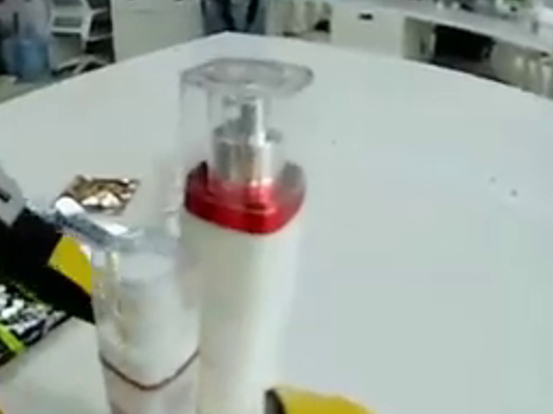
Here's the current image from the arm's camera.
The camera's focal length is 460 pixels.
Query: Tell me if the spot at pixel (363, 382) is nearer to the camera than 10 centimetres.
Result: no
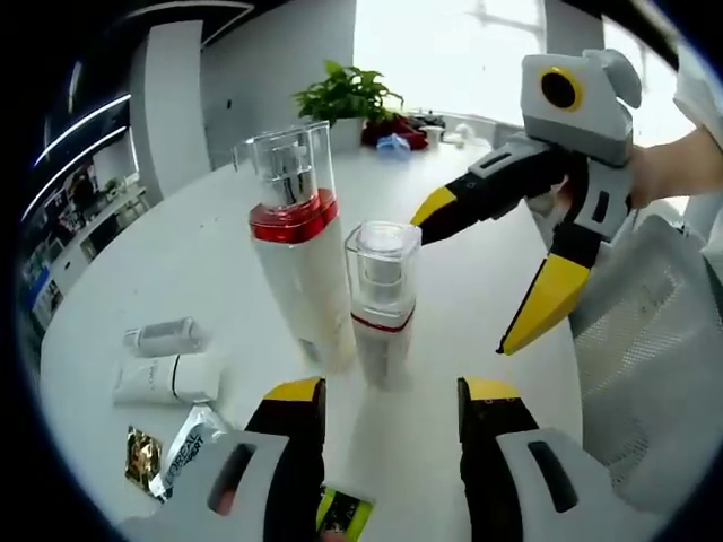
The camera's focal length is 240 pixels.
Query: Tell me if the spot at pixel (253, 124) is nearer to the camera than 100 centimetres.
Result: no
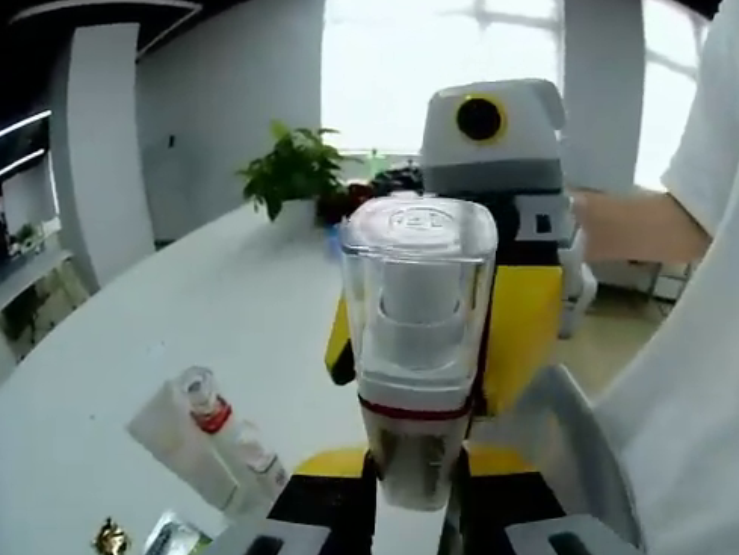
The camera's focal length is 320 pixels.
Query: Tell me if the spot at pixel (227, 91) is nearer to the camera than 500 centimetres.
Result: yes
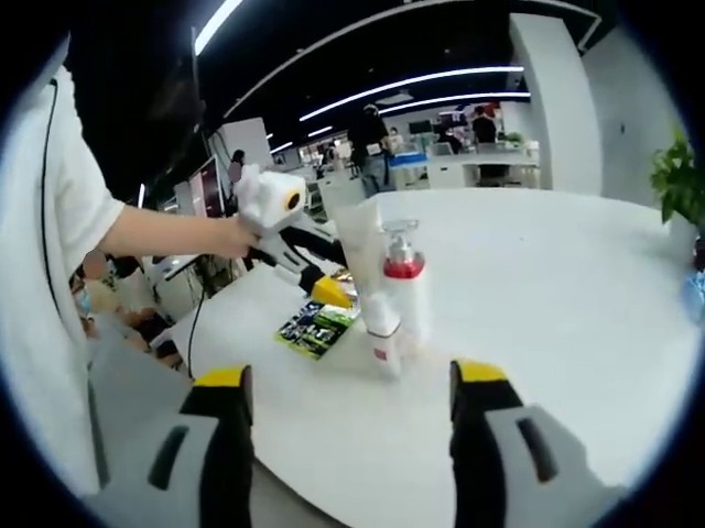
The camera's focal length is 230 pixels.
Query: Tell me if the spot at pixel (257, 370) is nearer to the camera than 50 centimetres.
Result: yes
